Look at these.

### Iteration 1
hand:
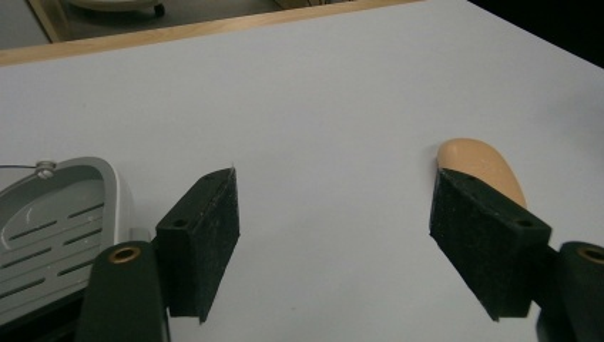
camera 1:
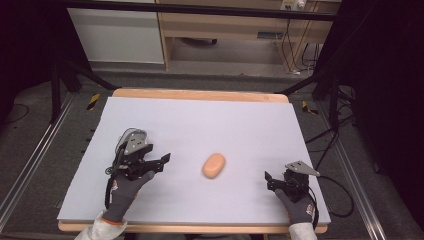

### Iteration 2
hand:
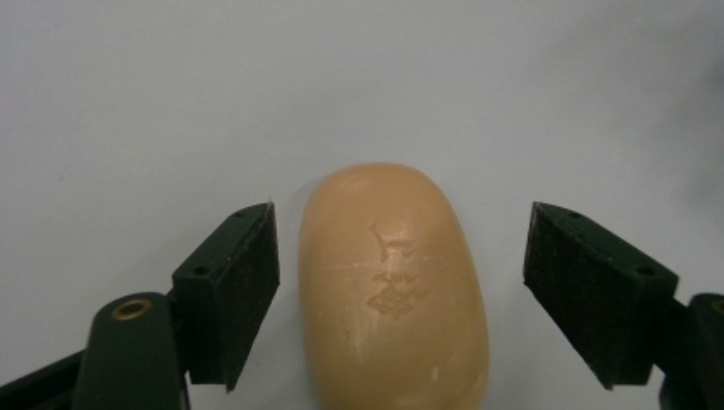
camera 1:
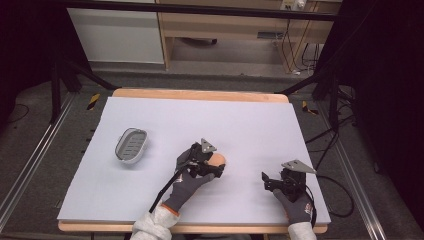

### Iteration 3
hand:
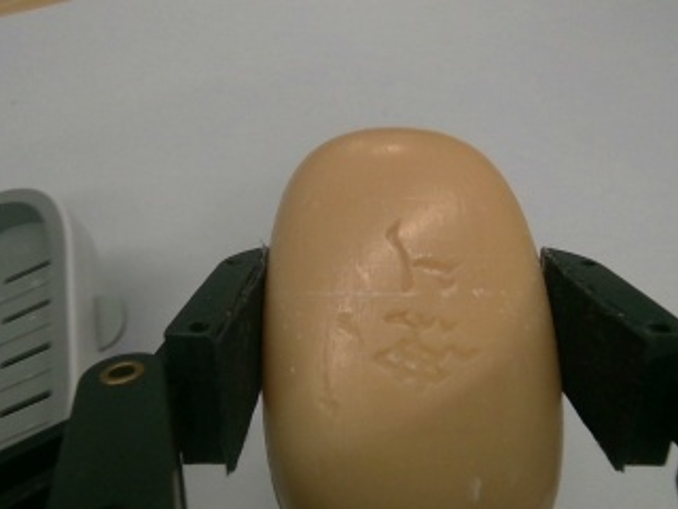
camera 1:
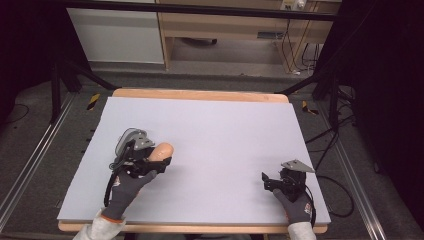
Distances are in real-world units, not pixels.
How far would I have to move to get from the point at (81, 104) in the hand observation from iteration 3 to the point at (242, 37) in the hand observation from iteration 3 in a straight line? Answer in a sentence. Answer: Measured in 3D, the distance from the point at (81, 104) in the hand observation from iteration 3 to the point at (242, 37) in the hand observation from iteration 3 is 108 mm.
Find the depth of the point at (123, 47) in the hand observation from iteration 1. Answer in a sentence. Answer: The camera is separated from the point at (123, 47) in the hand observation from iteration 1 by 350 mm.
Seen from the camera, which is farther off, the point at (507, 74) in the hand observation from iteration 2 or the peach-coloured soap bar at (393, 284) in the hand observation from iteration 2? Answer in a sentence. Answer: Of the point at (507, 74) in the hand observation from iteration 2 and the peach-coloured soap bar at (393, 284) in the hand observation from iteration 2, the more remote from the camera is the point at (507, 74) in the hand observation from iteration 2.
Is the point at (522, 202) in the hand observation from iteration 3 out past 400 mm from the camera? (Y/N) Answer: N
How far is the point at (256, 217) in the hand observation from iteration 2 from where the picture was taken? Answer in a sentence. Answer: From the lens, the point at (256, 217) in the hand observation from iteration 2 is about 90 mm away.
